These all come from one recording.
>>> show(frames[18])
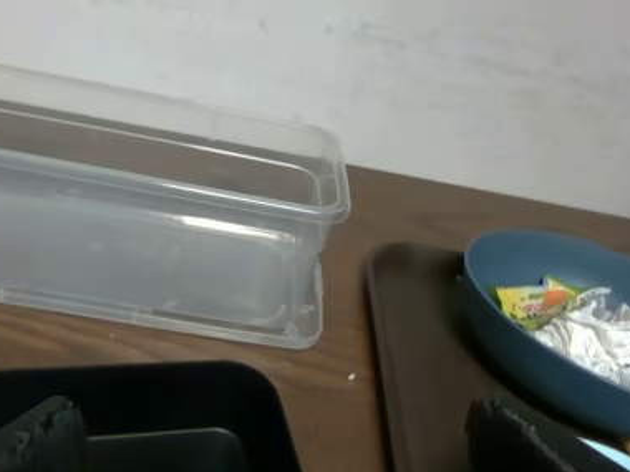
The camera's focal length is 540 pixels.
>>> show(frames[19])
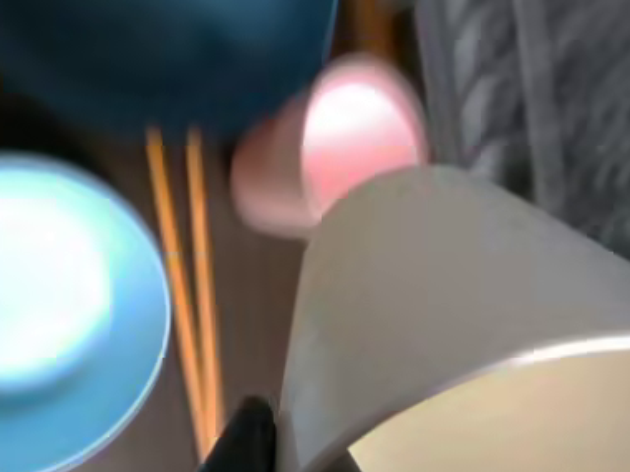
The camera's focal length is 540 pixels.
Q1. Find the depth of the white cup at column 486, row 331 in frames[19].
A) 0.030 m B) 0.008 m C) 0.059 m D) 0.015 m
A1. C)

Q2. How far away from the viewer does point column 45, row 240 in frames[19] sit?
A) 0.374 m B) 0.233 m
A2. B)

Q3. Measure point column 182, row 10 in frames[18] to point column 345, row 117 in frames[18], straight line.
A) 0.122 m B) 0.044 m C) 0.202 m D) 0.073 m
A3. C)

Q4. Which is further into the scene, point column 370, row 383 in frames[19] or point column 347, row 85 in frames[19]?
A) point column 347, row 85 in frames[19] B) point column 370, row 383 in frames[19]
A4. A)

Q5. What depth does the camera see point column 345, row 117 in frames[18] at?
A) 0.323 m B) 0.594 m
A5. B)

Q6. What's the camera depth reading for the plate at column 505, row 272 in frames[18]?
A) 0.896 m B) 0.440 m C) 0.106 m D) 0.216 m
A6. B)

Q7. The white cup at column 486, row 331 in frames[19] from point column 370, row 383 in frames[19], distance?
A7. 0.014 m.

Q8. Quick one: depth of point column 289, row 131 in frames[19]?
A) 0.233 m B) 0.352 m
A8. A)

